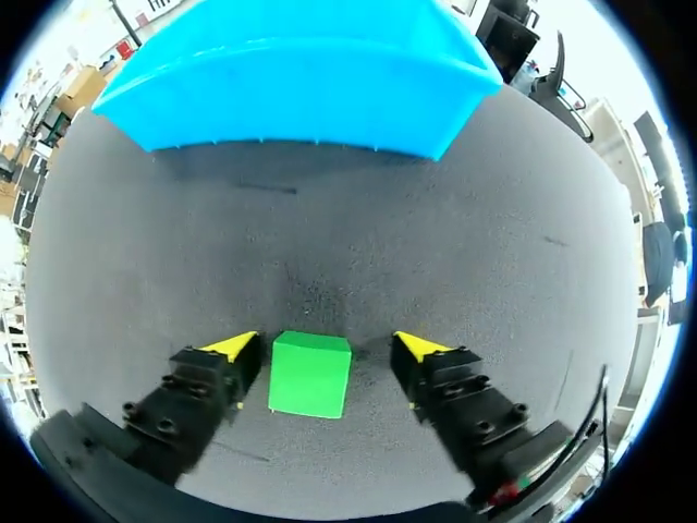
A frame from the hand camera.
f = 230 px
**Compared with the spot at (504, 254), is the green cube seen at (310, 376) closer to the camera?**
Yes.

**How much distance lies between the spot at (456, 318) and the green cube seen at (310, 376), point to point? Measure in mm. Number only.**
76

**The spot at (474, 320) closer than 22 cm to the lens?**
Yes.

